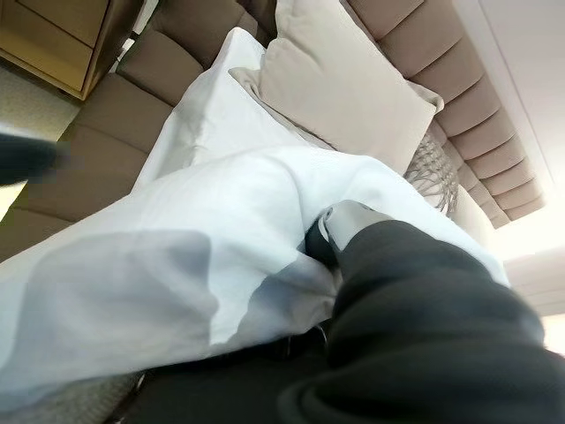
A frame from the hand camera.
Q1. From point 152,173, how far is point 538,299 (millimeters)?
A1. 3137 mm

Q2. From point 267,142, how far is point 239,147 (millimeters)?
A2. 93 mm

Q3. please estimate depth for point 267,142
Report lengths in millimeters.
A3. 624 mm

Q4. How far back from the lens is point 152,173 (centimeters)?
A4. 56.2 cm

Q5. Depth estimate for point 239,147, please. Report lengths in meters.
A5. 0.553 m

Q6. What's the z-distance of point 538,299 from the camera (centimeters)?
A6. 231.6 cm

